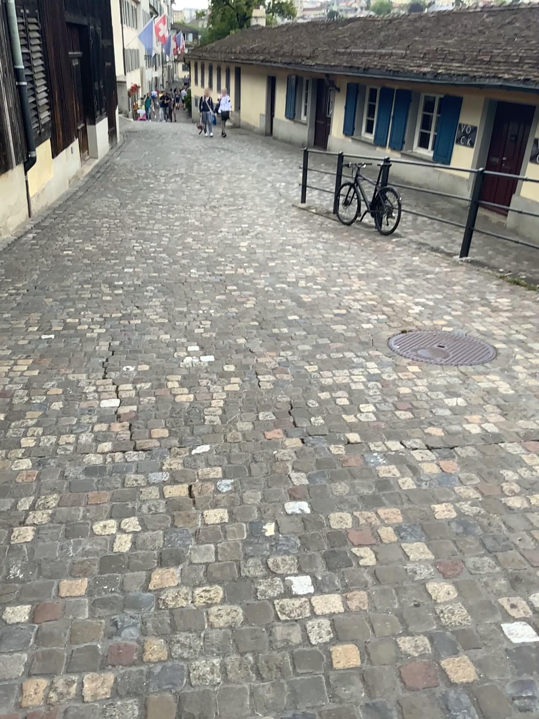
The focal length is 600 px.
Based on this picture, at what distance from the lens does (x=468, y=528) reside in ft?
7.31

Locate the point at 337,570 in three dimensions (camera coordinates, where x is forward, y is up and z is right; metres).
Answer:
(2.03, -0.74, 0.23)

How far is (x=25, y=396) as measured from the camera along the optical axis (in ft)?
10.8

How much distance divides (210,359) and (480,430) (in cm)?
171

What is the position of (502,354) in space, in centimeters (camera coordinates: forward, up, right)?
(404, -2, 159)

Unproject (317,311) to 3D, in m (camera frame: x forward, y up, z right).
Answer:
(4.69, 0.31, 0.38)

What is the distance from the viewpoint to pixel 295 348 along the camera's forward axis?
4.04 m

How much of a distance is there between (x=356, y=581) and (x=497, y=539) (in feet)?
1.90

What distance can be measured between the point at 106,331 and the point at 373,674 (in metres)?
3.13

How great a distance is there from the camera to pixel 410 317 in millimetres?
4688

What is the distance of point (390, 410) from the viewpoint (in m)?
3.18

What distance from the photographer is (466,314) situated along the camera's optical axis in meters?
4.87

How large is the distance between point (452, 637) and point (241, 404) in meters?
1.72

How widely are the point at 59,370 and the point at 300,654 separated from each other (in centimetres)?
249

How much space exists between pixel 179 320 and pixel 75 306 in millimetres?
874

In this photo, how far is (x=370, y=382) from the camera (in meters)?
3.55

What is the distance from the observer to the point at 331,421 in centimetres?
306

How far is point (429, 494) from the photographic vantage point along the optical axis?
7.99ft
